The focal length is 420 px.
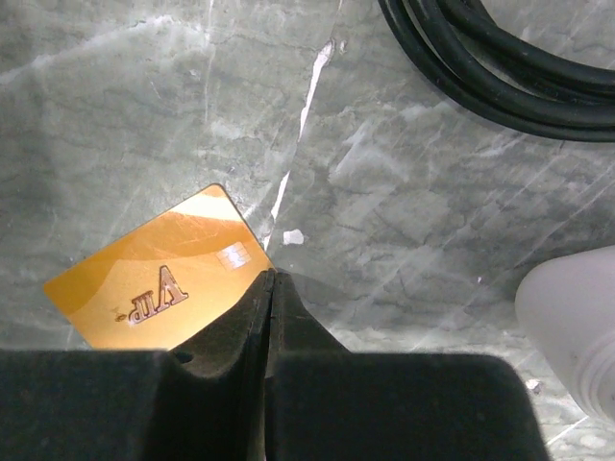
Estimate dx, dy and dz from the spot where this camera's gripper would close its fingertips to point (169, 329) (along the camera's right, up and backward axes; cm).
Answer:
(-4.3, -2.1, -1.4)

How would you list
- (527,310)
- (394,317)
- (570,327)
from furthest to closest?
(394,317) > (527,310) > (570,327)

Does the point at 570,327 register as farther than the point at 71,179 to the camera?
No

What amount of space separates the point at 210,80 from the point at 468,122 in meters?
0.080

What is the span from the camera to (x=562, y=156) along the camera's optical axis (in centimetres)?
13.3

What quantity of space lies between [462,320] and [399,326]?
2.3cm

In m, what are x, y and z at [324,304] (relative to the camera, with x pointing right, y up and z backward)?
(0.006, -0.028, -0.156)

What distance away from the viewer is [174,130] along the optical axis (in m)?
0.134

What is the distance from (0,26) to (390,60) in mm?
120

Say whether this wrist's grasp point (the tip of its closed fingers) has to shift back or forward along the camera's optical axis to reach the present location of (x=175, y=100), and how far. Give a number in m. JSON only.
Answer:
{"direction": "back", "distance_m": 0.019}

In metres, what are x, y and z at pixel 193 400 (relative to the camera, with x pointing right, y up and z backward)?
(-0.012, -0.018, -0.043)

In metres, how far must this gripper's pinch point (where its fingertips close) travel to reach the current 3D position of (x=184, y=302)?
0.038

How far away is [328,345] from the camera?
0.277 ft

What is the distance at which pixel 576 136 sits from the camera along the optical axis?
121mm

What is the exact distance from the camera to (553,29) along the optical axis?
0.119 meters

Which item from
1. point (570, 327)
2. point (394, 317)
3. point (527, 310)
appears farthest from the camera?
point (394, 317)

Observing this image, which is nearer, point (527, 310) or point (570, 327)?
point (570, 327)

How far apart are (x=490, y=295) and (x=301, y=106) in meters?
0.094

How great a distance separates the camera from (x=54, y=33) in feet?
0.405

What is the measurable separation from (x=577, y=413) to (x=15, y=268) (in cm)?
22.9

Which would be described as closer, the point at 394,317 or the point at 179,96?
the point at 179,96

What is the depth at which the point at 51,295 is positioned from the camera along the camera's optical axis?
15.9 centimetres

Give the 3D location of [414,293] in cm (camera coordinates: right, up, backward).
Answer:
(3.9, -2.3, -15.3)

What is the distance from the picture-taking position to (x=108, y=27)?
12.2 centimetres

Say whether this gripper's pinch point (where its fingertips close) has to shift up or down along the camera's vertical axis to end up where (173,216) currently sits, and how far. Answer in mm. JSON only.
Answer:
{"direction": "up", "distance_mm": 23}

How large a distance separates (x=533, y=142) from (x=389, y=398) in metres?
0.125

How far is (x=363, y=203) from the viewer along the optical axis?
0.461 feet
